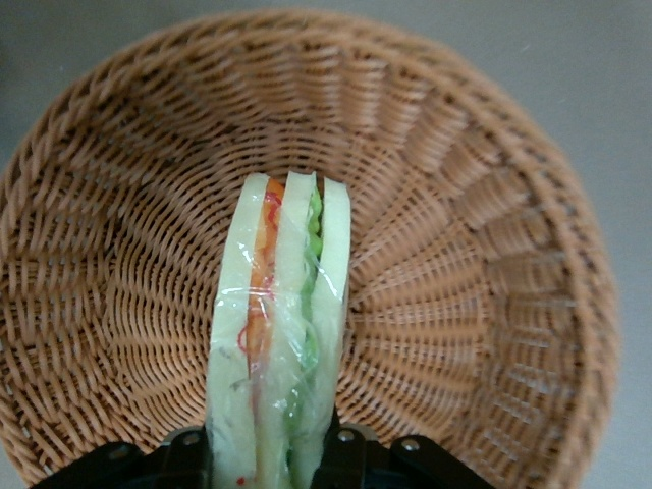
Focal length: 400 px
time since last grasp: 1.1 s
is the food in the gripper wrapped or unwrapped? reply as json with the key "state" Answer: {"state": "wrapped"}
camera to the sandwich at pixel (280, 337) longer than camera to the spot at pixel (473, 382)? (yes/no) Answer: no
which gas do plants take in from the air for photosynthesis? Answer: carbon dioxide
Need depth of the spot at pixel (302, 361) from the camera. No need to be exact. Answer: approx. 139mm
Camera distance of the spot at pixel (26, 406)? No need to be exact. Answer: approx. 200mm
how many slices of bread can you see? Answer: three slices
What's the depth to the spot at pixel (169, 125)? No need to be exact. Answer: approx. 195mm
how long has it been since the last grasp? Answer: 1.1 seconds
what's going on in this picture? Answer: a black gripper is holding a sandwich in clear plastic wrap over a round brown wicker basket on a grey surface.
